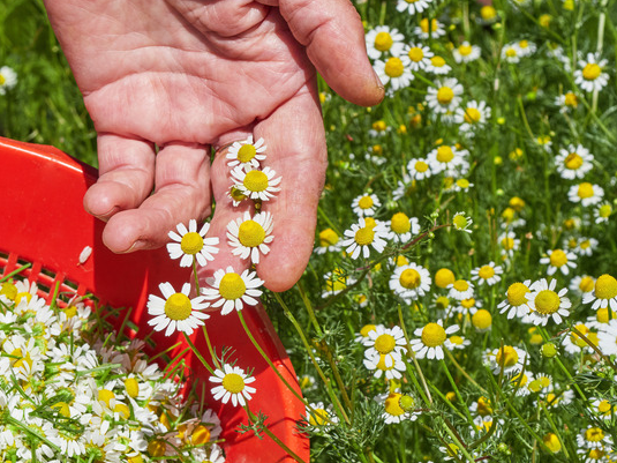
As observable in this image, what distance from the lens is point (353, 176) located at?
2112mm

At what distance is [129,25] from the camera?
1965 mm

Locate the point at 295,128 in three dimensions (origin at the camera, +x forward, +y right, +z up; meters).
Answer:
(1.73, -0.03, 0.21)

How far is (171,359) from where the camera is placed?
6.61 ft

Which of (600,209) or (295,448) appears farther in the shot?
(600,209)

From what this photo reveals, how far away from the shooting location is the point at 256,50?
1.81m

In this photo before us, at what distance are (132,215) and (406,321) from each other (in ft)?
2.15

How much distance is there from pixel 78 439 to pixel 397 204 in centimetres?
91

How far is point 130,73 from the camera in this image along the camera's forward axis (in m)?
1.97

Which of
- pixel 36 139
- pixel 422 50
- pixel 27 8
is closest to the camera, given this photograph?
pixel 422 50

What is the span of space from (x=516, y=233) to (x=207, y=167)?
0.88 meters

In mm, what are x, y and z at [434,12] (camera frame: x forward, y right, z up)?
(2197, 318, 556)

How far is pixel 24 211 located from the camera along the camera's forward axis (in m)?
2.00

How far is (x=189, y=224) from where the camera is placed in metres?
1.61

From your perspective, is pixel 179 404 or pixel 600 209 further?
pixel 600 209

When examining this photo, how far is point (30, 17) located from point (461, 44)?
5.26 ft

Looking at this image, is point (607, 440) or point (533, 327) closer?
point (607, 440)

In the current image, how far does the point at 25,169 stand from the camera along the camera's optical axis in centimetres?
194

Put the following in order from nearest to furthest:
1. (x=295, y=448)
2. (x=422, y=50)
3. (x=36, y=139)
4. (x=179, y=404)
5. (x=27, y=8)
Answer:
(x=295, y=448), (x=179, y=404), (x=422, y=50), (x=36, y=139), (x=27, y=8)

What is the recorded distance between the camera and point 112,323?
6.73ft

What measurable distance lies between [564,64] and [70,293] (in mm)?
1545

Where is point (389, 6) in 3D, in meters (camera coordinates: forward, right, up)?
(2.87, 0.27, 0.75)

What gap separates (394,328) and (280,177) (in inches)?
14.1
